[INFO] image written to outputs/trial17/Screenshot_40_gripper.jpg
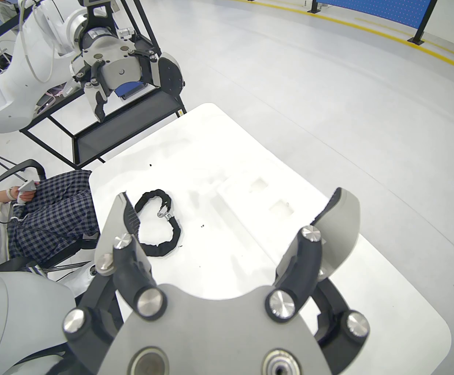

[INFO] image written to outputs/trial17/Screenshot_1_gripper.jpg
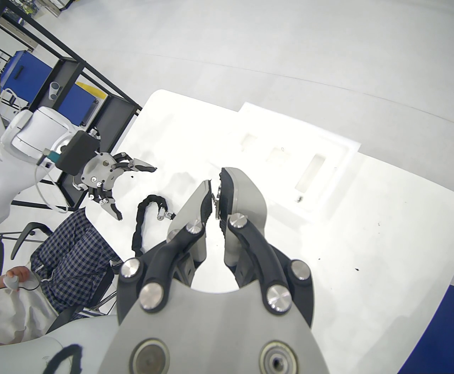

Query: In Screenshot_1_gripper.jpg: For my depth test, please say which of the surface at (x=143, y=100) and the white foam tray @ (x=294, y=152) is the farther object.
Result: surface at (x=143, y=100)
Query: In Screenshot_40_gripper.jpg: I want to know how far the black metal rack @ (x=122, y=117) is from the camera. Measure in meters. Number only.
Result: 1.21
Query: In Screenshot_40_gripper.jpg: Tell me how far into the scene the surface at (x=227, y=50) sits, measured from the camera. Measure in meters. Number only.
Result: 2.16
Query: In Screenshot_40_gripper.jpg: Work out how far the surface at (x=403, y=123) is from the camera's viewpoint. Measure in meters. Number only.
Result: 1.26
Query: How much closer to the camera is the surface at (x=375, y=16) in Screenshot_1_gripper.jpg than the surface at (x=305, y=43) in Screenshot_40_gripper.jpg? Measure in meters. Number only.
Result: 0.92
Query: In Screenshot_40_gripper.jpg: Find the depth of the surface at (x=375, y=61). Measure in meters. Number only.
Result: 1.67
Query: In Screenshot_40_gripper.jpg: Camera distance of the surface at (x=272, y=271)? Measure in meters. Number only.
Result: 0.42
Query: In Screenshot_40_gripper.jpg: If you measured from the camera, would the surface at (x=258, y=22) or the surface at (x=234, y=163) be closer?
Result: surface at (x=234, y=163)
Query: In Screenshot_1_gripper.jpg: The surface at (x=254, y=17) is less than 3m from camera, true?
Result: Yes
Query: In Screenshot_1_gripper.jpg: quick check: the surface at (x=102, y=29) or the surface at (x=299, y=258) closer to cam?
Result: surface at (x=299, y=258)
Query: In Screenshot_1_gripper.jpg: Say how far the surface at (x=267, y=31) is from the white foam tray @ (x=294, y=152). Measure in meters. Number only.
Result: 1.55
